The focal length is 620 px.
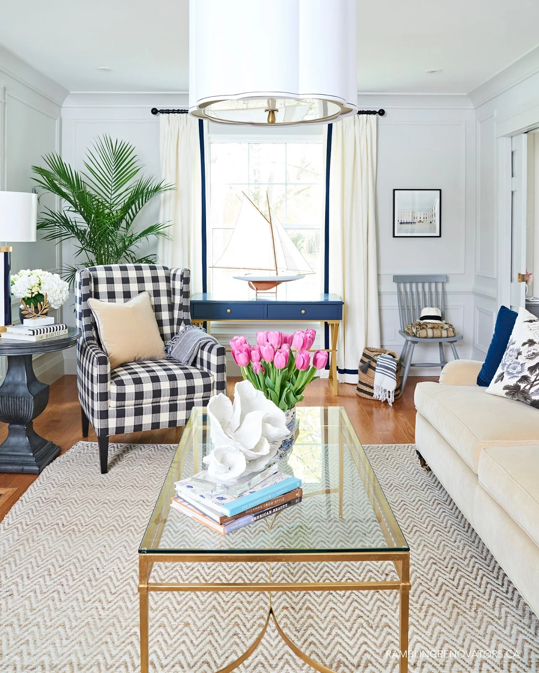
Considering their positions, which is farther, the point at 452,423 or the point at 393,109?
the point at 393,109

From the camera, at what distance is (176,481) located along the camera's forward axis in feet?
6.30

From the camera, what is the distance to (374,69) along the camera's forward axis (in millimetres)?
4445

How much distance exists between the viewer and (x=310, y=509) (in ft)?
5.82

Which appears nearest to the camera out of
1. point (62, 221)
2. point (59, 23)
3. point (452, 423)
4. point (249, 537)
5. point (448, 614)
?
point (249, 537)

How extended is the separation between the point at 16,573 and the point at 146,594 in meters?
0.93

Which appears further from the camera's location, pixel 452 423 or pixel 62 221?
pixel 62 221

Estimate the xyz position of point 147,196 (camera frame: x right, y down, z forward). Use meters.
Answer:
(-0.98, -1.13, 4.96)

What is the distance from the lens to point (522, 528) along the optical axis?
1.84 m

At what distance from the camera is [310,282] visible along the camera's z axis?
5559mm

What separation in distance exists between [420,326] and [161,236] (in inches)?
90.6

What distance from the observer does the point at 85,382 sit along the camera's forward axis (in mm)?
3273

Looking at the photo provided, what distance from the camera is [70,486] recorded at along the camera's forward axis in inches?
117

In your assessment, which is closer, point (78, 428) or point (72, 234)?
point (78, 428)

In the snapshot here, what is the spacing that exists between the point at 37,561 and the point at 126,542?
330 millimetres

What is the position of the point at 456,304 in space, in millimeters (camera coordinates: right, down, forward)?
(1654, -285, 5457)

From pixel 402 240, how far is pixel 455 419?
3096 millimetres

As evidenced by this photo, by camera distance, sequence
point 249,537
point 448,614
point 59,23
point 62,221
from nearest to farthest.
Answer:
point 249,537
point 448,614
point 59,23
point 62,221

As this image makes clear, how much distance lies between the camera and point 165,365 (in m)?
3.40

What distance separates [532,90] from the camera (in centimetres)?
413

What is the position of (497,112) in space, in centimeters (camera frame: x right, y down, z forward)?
(176, -173, 475)

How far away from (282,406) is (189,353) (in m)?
1.39

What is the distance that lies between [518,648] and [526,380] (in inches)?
47.9
